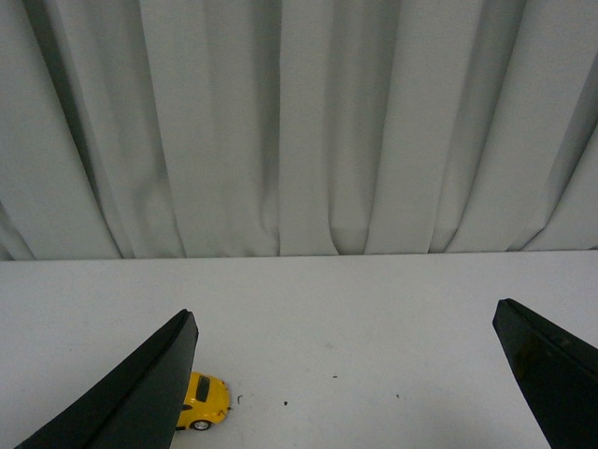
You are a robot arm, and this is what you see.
Let me know whether the point at (x=476, y=239) is farther from the camera than 40cm.
a) Yes
b) No
-> a) Yes
Measure how far the point at (x=581, y=182) and the point at (x=111, y=117) are from each other.
a) 60.1cm
b) 30.5cm
c) 15.5cm
-> a) 60.1cm
Measure the straight-line distance from the point at (x=454, y=245) to the point at (x=81, y=211).
a) 108.6cm
b) 54.9cm
c) 27.8cm
-> b) 54.9cm
Which one is more distant from the lens: the point at (x=285, y=70) or the point at (x=454, y=245)?
a) the point at (x=285, y=70)
b) the point at (x=454, y=245)
-> b) the point at (x=454, y=245)
